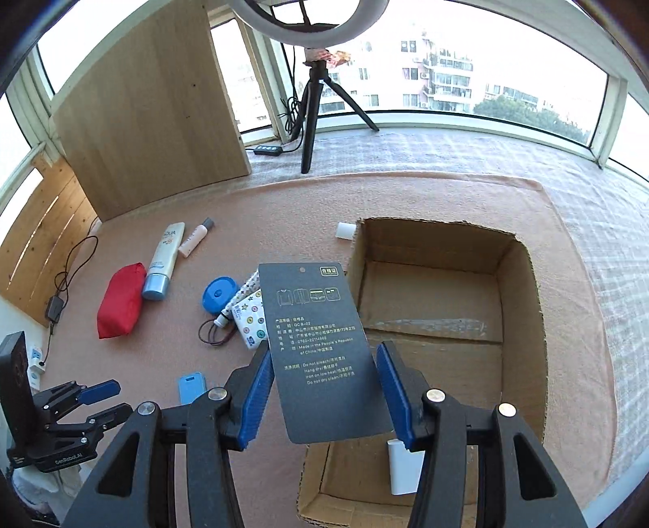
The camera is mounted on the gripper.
**Distance of the spot at pixel x=148, y=187 relative to the spot at pixel x=353, y=111?
a) 1.049 meters
b) 0.726 meters
c) 1.515 meters
d) 0.502 meters**
d

**Is the spot at pixel x=494, y=236 or is the spot at pixel x=353, y=111 the farther one from the camera?
a) the spot at pixel x=353, y=111
b) the spot at pixel x=494, y=236**
a

**Quick one: the spot at pixel x=137, y=248 or the spot at pixel x=290, y=456, which is farther out from the camera?
a) the spot at pixel x=290, y=456
b) the spot at pixel x=137, y=248**
b

**Compute the depth of the spot at pixel x=148, y=187 in camera coordinates.
a) 0.446 meters
b) 1.760 meters
c) 0.886 meters**
a

